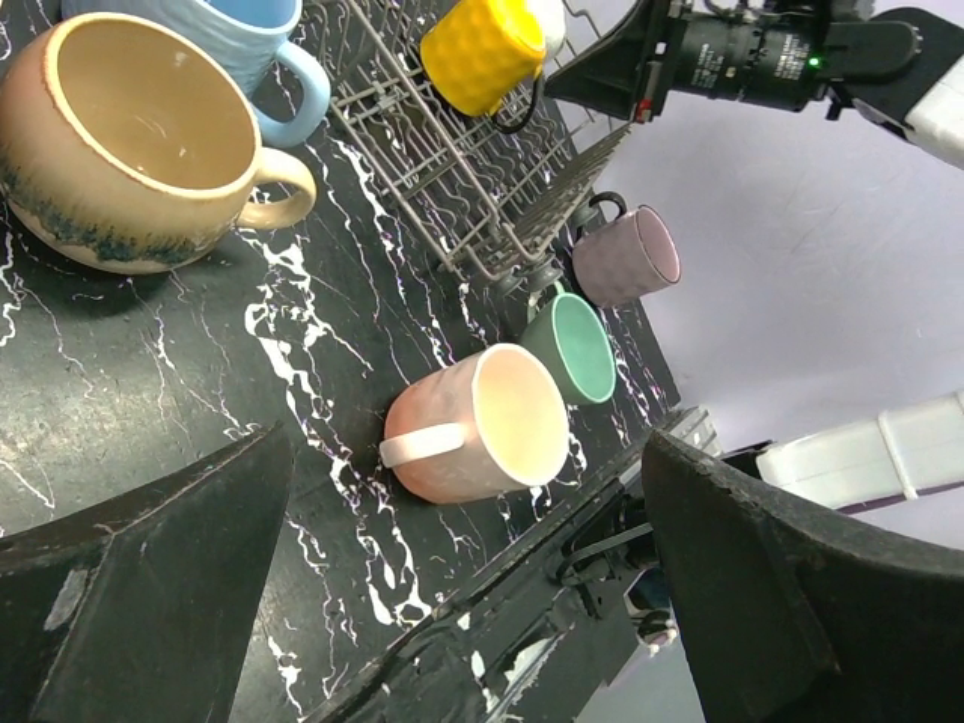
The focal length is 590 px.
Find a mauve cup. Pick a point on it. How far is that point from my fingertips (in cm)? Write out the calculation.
Where the fingertips would meet: at (464, 440), depth ≈ 14.9 cm
Mauve cup: at (627, 259), depth ≈ 59.9 cm
Forward = object depth − fingertip depth = 59.9 − 14.9 = 45.0 cm
Right of the fingertips ≈ 16.0 cm
Down from the fingertips ≈ -12.6 cm
Total distance = √(forward² + right² + down²) = √(45.0² + 16.0² + (-12.6)²) = 49.4 cm
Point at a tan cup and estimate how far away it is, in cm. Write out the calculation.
Pixel: (161, 116)
Edge pixels: (41, 238), (228, 77)
Span in pixels = √((228 − 41)² + (238 − 77)²) = 247 px
Real span ≈ 10.8 cm
Distance = focal length × real span ÷ span in pixels = 590 × 10.8 ÷ 247 = 25.8 cm
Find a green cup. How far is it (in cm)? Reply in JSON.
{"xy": [580, 332], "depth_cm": 52.1}
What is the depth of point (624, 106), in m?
0.48
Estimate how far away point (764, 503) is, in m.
0.09
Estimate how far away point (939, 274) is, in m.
0.59
